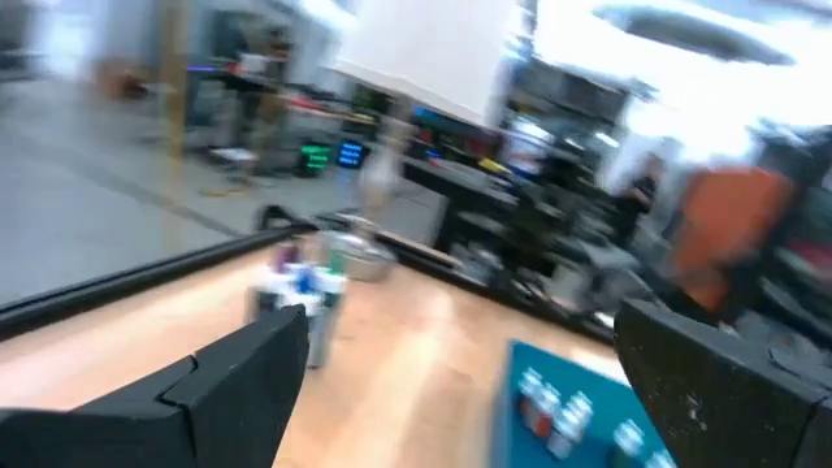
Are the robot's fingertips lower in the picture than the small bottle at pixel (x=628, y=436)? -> No.
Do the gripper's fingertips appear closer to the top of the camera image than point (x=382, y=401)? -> Yes.
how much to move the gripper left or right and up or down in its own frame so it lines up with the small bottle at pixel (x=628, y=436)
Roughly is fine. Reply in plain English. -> Move the gripper 19 centimeters to the right and 25 centimeters down.
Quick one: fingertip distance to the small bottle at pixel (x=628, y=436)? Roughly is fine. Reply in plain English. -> About 38 centimeters.
